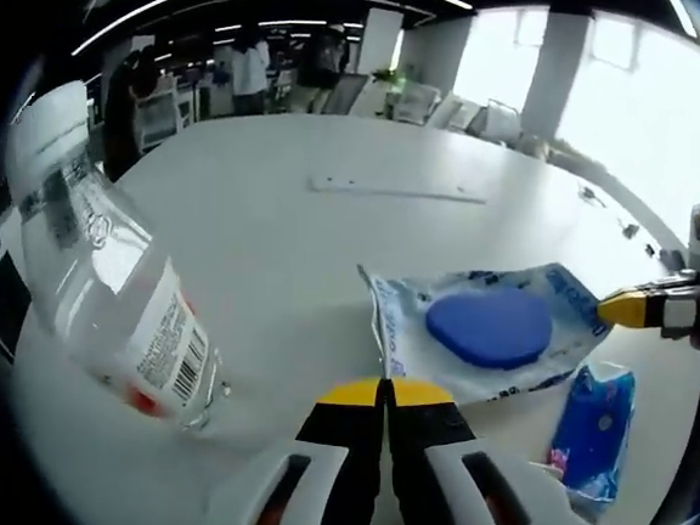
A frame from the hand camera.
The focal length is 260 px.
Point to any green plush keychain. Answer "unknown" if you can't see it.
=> unknown
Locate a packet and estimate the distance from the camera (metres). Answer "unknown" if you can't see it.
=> (486, 334), 0.148 metres
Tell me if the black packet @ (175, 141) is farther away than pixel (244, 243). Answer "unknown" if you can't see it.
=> unknown
